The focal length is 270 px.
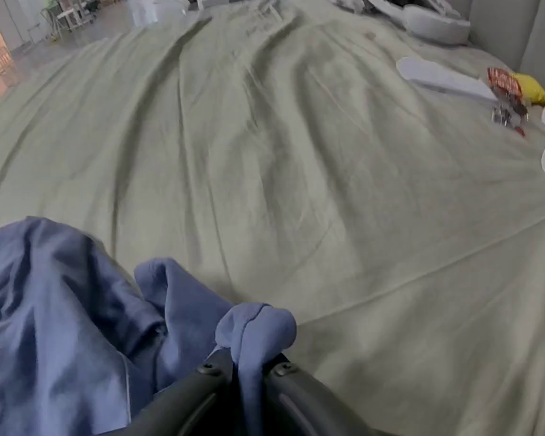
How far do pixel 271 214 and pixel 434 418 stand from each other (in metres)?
0.16

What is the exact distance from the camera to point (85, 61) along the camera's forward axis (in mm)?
421

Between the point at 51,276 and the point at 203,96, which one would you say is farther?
the point at 203,96

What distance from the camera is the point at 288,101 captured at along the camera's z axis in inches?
9.97

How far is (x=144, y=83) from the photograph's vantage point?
302mm

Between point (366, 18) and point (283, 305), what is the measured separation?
592mm

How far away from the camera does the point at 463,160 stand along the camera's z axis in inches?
8.36

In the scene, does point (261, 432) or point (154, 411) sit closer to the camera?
point (154, 411)

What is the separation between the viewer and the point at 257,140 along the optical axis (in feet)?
0.72

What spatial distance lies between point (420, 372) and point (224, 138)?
0.22 meters

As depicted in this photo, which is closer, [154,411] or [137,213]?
[154,411]

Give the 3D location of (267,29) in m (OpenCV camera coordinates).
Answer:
(-0.001, -0.322, 0.394)

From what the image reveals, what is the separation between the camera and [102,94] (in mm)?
302

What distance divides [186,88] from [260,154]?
152mm

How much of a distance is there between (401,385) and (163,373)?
12.7 centimetres

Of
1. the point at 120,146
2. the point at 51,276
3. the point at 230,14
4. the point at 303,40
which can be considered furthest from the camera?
the point at 230,14

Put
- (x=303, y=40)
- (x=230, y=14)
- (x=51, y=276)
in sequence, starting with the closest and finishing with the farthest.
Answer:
(x=51, y=276), (x=303, y=40), (x=230, y=14)

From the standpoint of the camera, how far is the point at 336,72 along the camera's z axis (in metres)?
0.29

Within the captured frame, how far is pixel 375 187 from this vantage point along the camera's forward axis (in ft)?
0.63

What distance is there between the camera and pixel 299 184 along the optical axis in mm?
192

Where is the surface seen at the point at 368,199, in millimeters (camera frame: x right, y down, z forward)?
(68, -14, 185)

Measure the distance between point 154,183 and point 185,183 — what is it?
2.6 cm

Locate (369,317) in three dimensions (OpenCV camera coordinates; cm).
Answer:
(5.6, 5.5, 14.0)
